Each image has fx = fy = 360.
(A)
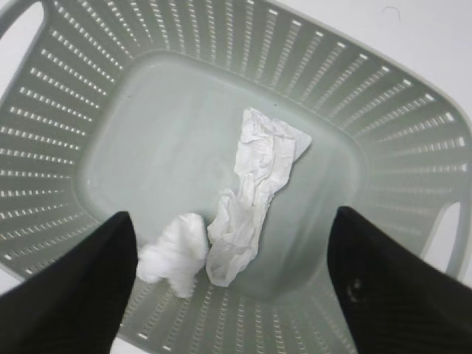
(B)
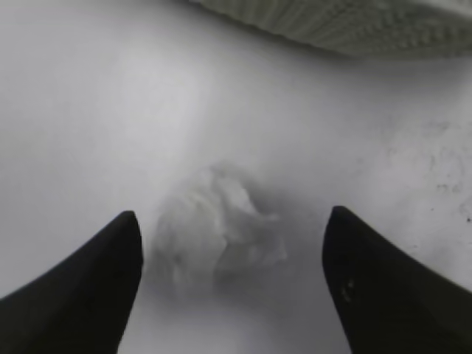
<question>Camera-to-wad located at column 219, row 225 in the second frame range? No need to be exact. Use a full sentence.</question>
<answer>The distance between the camera and the wad located at column 219, row 225 in the second frame comes out to 17 cm.</answer>
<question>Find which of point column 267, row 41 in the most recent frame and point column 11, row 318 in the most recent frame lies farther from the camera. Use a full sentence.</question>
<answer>Between point column 267, row 41 in the most recent frame and point column 11, row 318 in the most recent frame, the greater distance from the camera belongs to point column 267, row 41 in the most recent frame.</answer>
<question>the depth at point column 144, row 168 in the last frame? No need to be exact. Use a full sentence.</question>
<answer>The image puts point column 144, row 168 in the last frame at a depth of 17 cm.</answer>
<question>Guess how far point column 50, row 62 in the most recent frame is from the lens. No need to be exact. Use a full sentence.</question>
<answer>The image puts point column 50, row 62 in the most recent frame at a depth of 16 cm.</answer>
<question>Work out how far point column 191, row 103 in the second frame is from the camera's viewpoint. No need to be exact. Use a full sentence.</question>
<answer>The estimated depth of point column 191, row 103 in the second frame from the camera is 17 cm.</answer>
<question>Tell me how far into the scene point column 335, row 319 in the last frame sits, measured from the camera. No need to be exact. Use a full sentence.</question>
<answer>Relative to the camera, point column 335, row 319 in the last frame sits at a depth of 17 cm.</answer>
